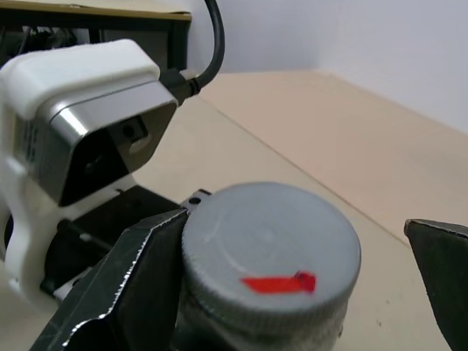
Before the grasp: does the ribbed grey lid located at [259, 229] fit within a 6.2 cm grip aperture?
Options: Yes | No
Yes
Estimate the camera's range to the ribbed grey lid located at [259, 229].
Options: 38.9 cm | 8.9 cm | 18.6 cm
8.9 cm
